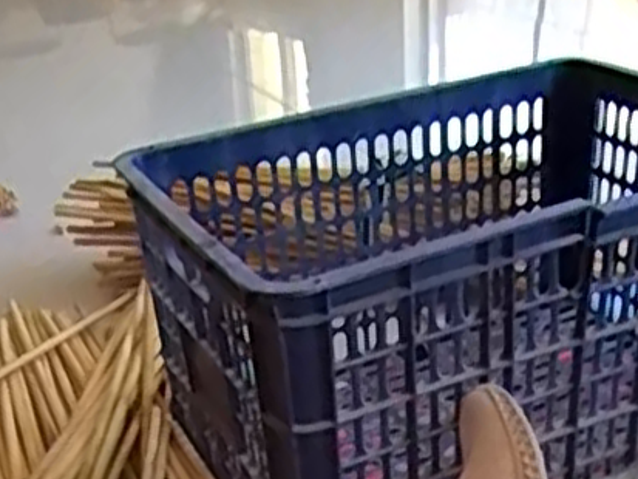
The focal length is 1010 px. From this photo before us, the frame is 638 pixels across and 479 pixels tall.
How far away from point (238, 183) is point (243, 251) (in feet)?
0.26

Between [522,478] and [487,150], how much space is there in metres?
0.46

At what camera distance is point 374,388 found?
66.0cm

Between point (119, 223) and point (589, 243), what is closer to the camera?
point (589, 243)

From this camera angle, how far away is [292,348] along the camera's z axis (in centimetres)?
62.6

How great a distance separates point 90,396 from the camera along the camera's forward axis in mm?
955

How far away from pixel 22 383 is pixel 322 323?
522 millimetres

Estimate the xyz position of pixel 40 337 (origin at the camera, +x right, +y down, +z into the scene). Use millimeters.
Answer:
(-317, 112, 1139)

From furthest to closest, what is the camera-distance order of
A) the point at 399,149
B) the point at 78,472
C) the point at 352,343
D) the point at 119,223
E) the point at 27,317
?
the point at 119,223 > the point at 27,317 > the point at 399,149 > the point at 78,472 > the point at 352,343

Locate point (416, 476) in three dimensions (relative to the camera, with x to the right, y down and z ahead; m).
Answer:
(0.070, 0.169, 0.711)

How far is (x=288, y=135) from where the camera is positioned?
93.0 cm

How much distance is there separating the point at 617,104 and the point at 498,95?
0.427ft

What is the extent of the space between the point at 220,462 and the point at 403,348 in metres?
0.26

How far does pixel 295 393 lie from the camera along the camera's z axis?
640 millimetres

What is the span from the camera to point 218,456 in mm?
842

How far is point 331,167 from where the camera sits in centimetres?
96.5

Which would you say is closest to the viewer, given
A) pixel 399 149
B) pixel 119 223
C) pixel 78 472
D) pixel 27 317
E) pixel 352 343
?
pixel 352 343

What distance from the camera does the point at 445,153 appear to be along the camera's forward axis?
3.300 ft

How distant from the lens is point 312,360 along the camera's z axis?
2.074 ft

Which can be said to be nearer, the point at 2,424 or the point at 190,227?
the point at 190,227

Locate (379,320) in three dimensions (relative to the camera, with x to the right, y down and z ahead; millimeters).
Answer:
(38, 52, 642)

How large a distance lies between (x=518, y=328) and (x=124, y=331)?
539 millimetres

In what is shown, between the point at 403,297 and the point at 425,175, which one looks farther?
the point at 425,175
